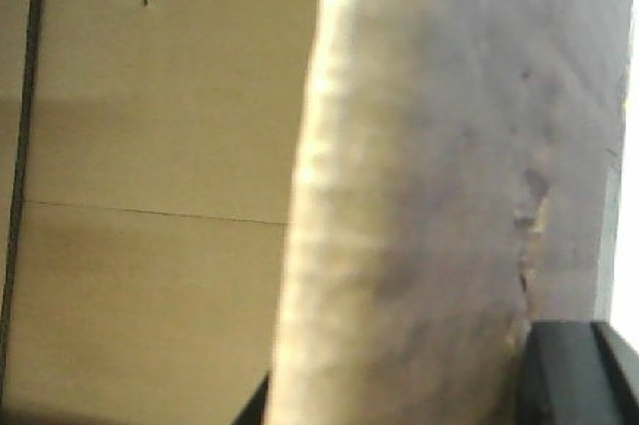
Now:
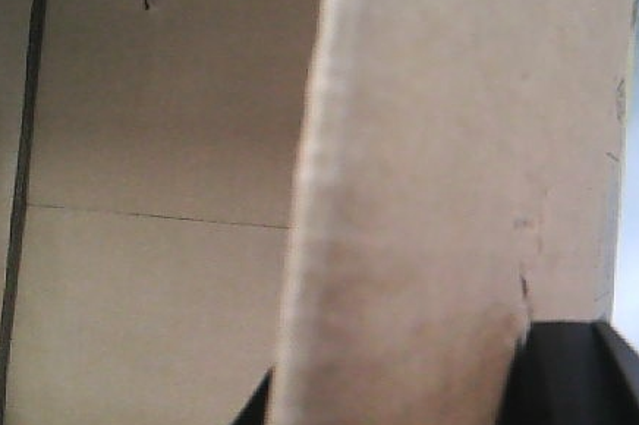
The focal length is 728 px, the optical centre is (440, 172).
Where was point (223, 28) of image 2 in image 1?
[223, 26]
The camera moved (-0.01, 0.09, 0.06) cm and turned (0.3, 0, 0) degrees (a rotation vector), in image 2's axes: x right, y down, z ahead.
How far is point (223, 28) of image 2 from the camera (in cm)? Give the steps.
In image 1: (223, 26)
Lens distortion: small
Without the rotation = (223, 26) rotated by (-0.3, 0, 0) degrees = (223, 30)
Shift in y = 30 − 28 = 2 px, too small to triangulate
Depth ≈ 36.7 cm
